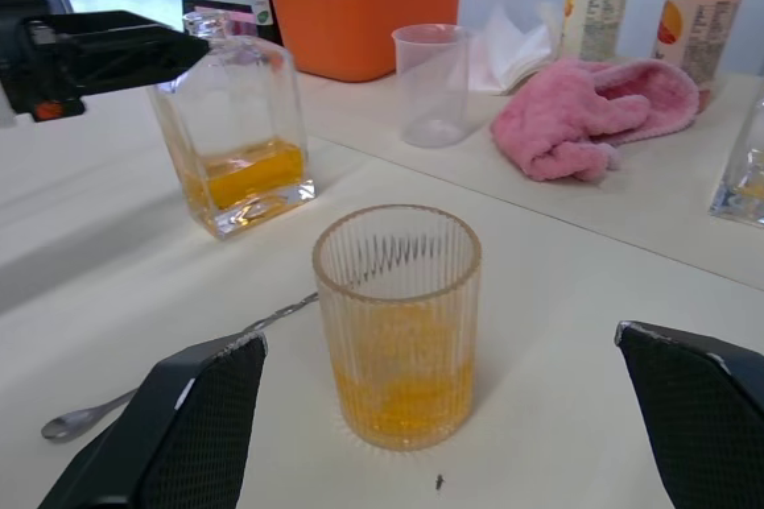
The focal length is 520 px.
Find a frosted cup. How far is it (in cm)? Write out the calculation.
Position in the image: (433, 52)
Endpoints: (399, 85), (467, 85)
Size in pixels = 467 - 399 = 68 px
Real size ~ 6.2 cm
Distance = focal length * real size / size in pixels = 520 * 6.2 / 68 = 47.4 cm
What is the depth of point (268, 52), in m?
0.341
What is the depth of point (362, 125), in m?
0.534
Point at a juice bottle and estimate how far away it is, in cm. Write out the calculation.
Position in the image: (693, 32)
Endpoints: (658, 31), (722, 52)
Size in pixels = sqrt((722 - 658)**2 + (52 - 31)**2) = 67 px
Real size ~ 6.2 cm
Distance = focal length * real size / size in pixels = 520 * 6.2 / 67 = 48.1 cm
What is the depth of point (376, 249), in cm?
23.9
